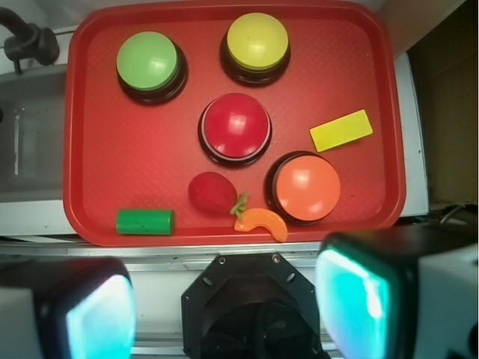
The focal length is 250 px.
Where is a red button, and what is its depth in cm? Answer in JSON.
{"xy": [235, 127], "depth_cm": 26.2}
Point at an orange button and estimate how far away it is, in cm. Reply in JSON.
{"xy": [307, 187], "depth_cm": 26.4}
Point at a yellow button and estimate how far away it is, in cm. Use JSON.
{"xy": [257, 41], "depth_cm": 26.8}
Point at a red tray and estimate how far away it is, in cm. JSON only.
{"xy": [150, 187], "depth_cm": 29.1}
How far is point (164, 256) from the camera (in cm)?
28.5
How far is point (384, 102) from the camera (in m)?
0.298
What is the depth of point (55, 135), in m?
0.302
